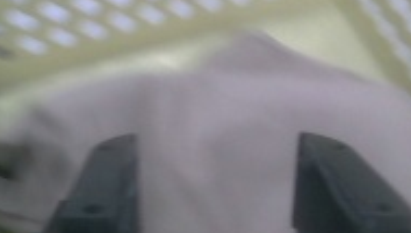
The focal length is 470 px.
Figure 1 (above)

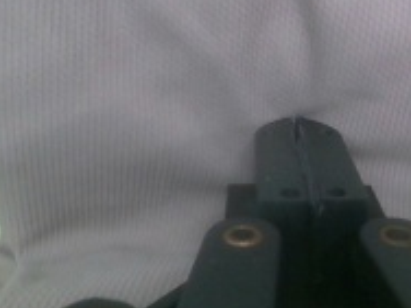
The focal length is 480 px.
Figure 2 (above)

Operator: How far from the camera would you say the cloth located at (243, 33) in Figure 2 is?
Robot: 0.102 meters
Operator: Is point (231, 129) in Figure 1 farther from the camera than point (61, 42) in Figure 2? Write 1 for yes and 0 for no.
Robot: 1
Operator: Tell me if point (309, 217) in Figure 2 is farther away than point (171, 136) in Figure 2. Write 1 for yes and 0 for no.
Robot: 0
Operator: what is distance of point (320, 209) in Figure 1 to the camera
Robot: 0.087 meters
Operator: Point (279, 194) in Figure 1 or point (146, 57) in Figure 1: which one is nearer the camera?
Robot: point (279, 194) in Figure 1
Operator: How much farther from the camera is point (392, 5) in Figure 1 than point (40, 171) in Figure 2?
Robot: 0.126 meters
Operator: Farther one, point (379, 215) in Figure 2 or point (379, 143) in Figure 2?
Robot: point (379, 143) in Figure 2
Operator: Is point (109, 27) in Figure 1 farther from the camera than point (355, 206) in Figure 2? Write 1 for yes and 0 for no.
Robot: 1
